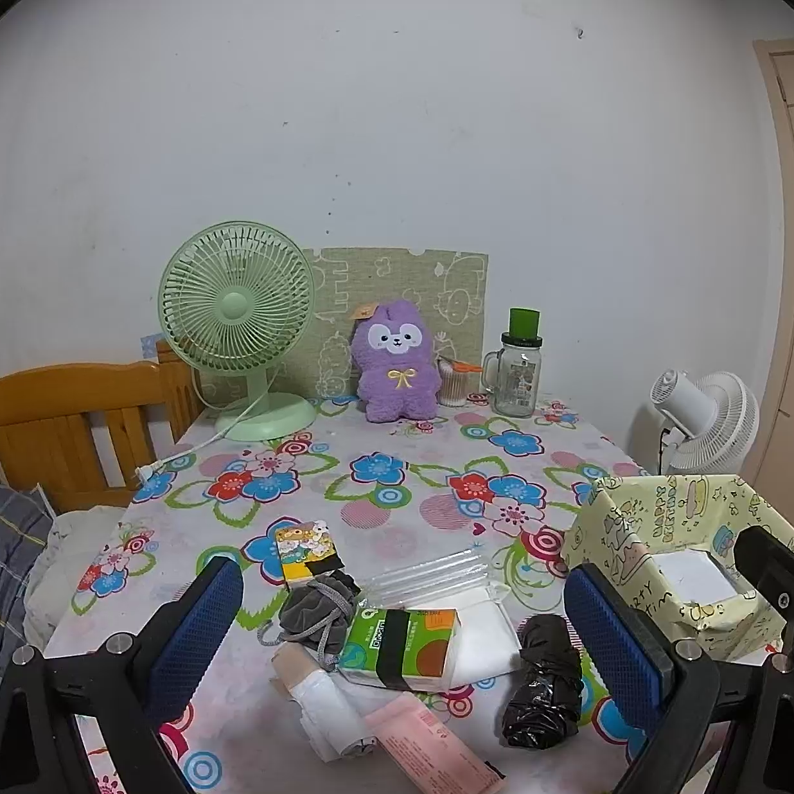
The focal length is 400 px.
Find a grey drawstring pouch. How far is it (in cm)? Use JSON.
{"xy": [314, 610], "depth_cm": 26.3}
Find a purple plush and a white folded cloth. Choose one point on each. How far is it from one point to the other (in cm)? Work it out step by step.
Purple plush: pixel (396, 363), depth ≈ 64.1 cm
White folded cloth: pixel (487, 636), depth ≈ 25.5 cm
Difference in the image plane ≈ 28.2 cm
Depth difference = 64.1 - 25.5 = 38.6 cm
Total distance = sqrt(difference in the image plane^2 + depth difference^2) = sqrt(28.2^2 + 38.6^2) = 47.8 cm
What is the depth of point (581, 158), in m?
0.610
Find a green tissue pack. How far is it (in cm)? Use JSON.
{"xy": [401, 649], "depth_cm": 23.4}
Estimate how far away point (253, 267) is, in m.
0.451
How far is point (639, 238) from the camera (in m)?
0.700
